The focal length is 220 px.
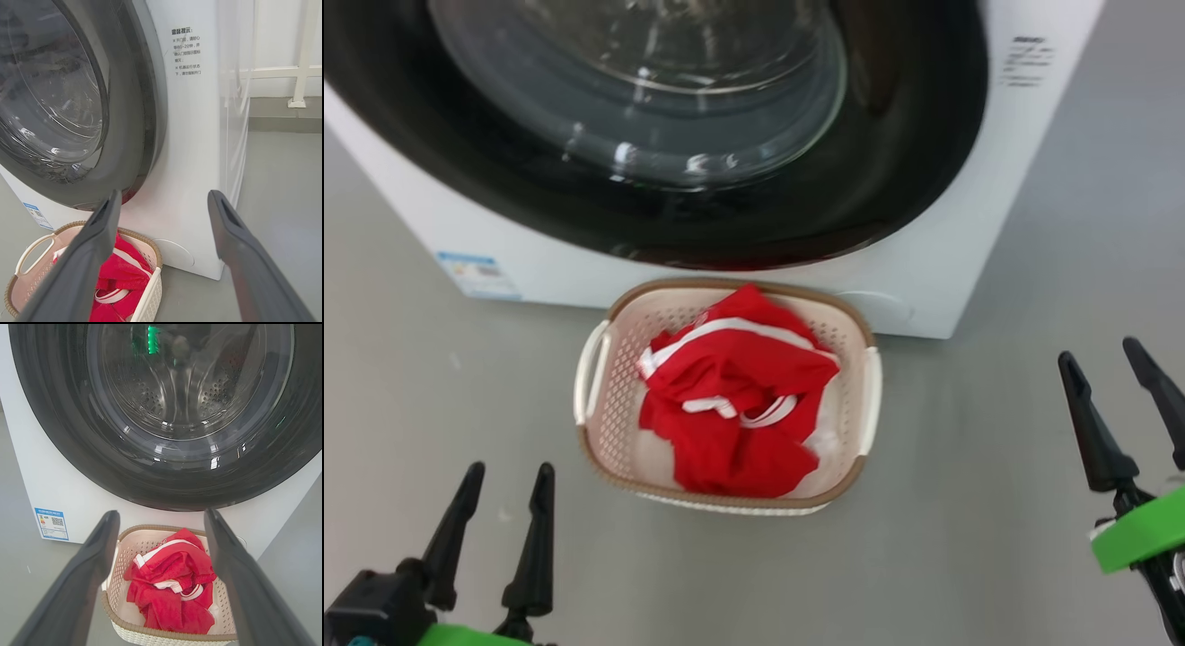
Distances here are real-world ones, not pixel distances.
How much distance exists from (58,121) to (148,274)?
0.374m

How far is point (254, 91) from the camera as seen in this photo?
1.199 meters

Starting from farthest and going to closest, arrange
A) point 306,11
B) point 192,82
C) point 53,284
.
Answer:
point 306,11, point 192,82, point 53,284

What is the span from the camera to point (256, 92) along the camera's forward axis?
119.4cm

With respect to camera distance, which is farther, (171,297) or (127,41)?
(171,297)

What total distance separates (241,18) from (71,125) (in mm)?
343

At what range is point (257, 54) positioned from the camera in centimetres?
109.0

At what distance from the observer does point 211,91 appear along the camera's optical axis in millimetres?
261

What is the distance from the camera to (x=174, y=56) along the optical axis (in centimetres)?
25.5

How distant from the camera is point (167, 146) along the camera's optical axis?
326mm

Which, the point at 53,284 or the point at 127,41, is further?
the point at 127,41

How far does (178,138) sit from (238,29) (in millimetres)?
174

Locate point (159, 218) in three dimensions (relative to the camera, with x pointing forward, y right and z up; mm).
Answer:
(426, -4, -113)

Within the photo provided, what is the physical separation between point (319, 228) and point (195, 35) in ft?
2.015

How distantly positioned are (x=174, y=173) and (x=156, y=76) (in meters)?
0.151

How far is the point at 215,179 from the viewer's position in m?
0.324

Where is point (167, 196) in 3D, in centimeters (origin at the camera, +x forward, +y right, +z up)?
(38.3, 1.0, -6.3)

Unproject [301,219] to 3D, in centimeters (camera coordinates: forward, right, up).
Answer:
(62.1, 40.0, -16.7)

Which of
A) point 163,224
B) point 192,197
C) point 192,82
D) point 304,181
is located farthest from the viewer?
point 304,181

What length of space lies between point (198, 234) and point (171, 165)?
0.527 feet

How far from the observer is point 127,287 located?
1.461 feet

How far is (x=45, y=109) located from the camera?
46.3 cm
